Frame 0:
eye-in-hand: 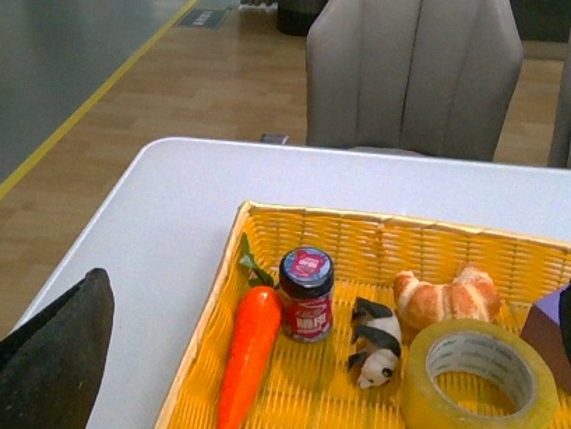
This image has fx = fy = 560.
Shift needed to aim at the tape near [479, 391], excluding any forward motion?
Needs 0.160 m to the right and 0.322 m down to point at the tape near [479, 391].
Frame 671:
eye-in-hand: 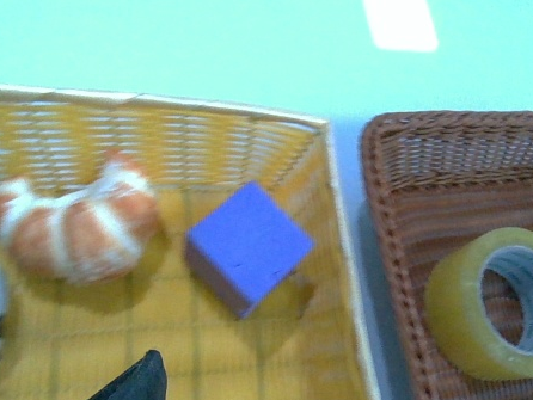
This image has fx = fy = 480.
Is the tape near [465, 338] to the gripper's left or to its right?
Right, judging by the image.
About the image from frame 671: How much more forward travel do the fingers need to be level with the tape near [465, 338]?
0.182 m more.
